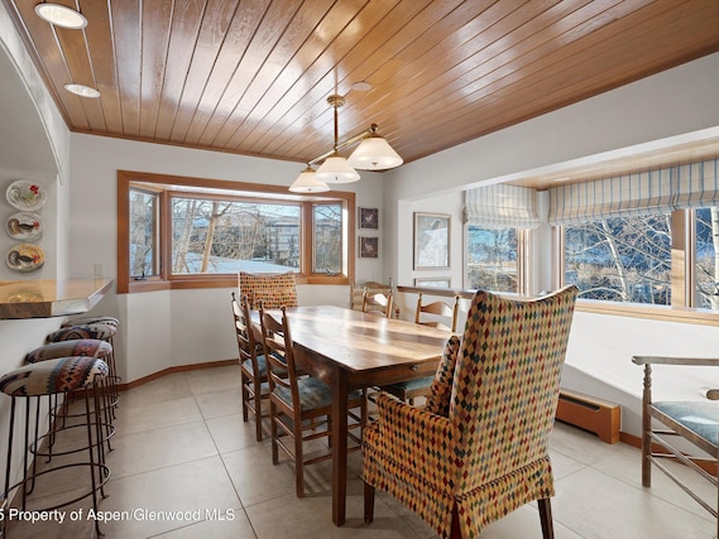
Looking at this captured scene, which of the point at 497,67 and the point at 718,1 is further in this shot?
the point at 497,67

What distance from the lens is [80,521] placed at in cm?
184

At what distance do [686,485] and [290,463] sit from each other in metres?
2.25

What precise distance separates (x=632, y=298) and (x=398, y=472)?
442cm

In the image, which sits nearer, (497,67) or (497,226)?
(497,67)

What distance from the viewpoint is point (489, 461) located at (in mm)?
1377

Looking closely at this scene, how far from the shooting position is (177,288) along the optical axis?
4208mm

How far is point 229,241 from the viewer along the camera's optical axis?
4685 mm

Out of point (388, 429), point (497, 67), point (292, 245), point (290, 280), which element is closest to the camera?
point (388, 429)

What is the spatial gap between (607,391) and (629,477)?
0.71 meters

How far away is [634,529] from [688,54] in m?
2.49

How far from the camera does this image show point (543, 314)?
137 cm

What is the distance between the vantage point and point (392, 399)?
5.29ft

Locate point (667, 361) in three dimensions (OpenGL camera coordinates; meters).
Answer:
(1.65, -0.49, -2.06)

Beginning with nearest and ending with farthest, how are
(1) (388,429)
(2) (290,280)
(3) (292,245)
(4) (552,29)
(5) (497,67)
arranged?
(1) (388,429), (4) (552,29), (5) (497,67), (2) (290,280), (3) (292,245)

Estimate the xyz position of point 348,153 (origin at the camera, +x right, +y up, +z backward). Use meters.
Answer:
(-0.13, 1.28, -4.27)

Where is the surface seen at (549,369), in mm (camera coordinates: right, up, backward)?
(713, -376, -1454)

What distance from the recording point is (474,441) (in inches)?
51.4

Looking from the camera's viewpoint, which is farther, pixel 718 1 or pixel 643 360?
pixel 643 360

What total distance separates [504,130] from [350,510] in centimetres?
308

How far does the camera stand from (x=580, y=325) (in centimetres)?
306

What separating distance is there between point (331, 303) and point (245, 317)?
246cm

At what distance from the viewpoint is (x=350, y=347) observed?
6.71 ft
